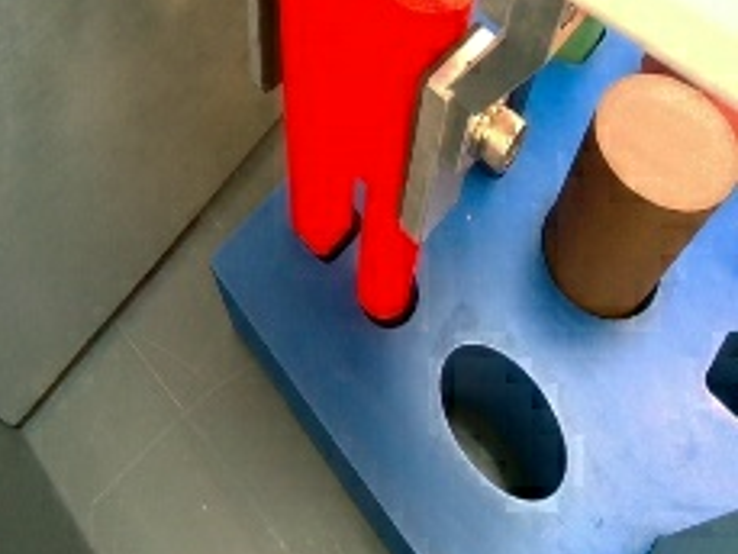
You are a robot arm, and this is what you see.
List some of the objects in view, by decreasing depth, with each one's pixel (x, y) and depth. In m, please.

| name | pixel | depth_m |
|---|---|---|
| green block | [588, 33] | 0.225 |
| dark gray hexagonal block | [723, 372] | 0.188 |
| brown cylinder | [655, 159] | 0.148 |

